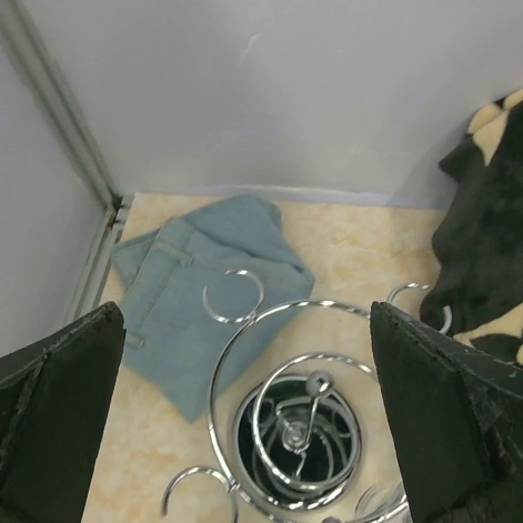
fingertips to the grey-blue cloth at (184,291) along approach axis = 246 mm
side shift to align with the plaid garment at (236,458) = not found
